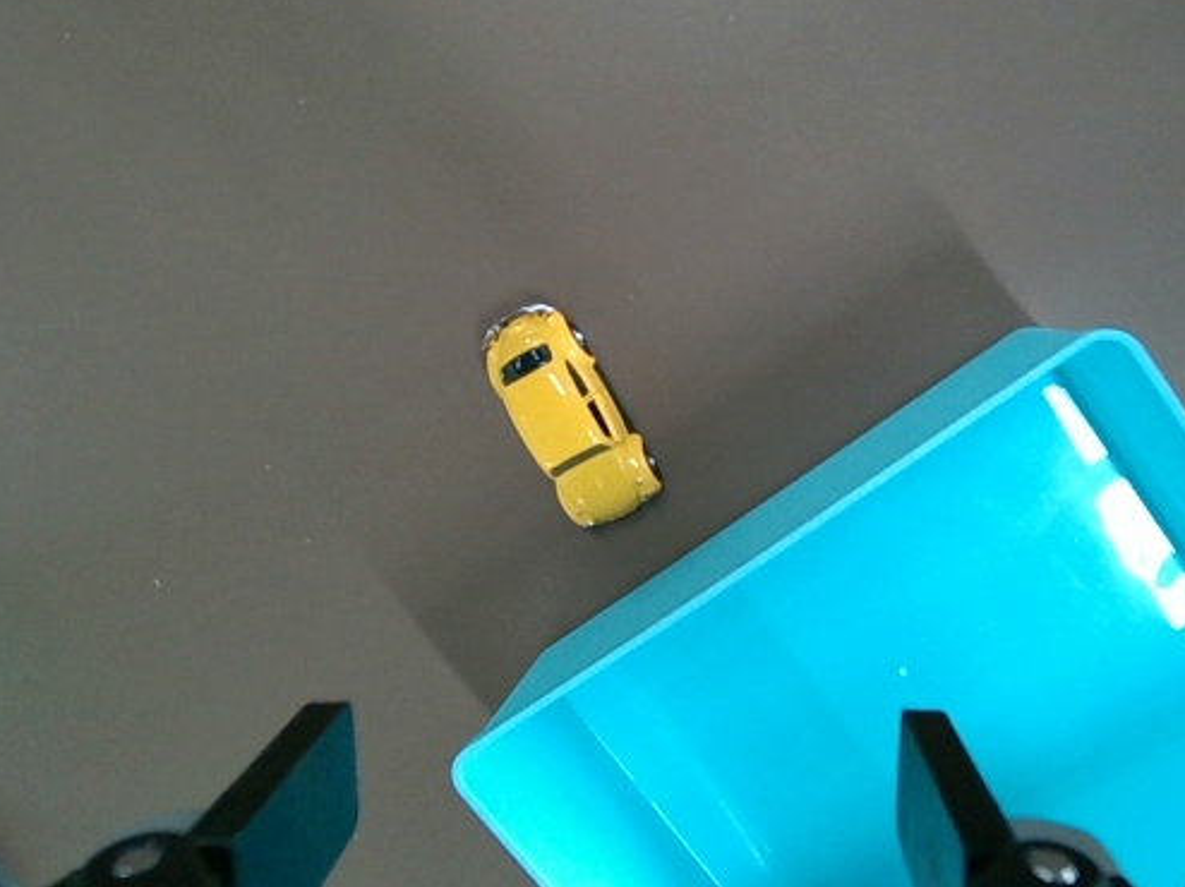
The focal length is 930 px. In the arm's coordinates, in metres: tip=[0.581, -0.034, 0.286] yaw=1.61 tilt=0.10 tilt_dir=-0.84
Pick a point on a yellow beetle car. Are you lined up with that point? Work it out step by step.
Yellow beetle car: at (538, 363)
Spot straight below the gripper: (714, 409)
Error right in the picture ≈ -0.077 m
Error up in the picture ≈ 0.027 m
Picture right, in the arm's axes = (cos(yaw), sin(yaw)) = (cos(1.61), sin(1.61)) = (-0.039, 0.999)
Picture up, in the arm's axes = (-sin(yaw), cos(yaw)) = (-0.999, -0.039)
Move = error right * picture right + error up * picture up = -0.077 * (-0.039, 0.999) + 0.027 * (-0.999, -0.039) = (-0.024, -0.078) m
New position = tip + move = (0.581, -0.034) + (-0.024, -0.078) = (0.557, -0.112) m
Distance to move = sqrt((-0.024)^2 + (-0.078)^2) = 0.082 m
Lined up (within 0.02 m)? 0.082 >= 0.02, so no
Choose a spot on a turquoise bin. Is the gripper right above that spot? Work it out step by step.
Turquoise bin: at (1035, 557)
Spot straight below the gripper: (714, 409)
Error right in the picture ≈ 0.153 m
Error up in the picture ≈ -0.071 m
Picture right, in the arm's axes = (cos(yaw), sin(yaw)) = (cos(1.61), sin(1.61)) = (-0.039, 0.999)
Picture up, in the arm's axes = (-sin(yaw), cos(yaw)) = (-0.999, -0.039)
Move = error right * picture right + error up * picture up = 0.153 * (-0.039, 0.999) + (-0.071) * (-0.999, -0.039) = (0.065, 0.156) m
New position = tip + move = (0.581, -0.034) + (0.065, 0.156) = (0.646, 0.122) m
Distance to move = sqrt(0.065^2 + 0.156^2) = 0.169 m
Lined up (within 0.02 m)? 0.169 >= 0.02, so no
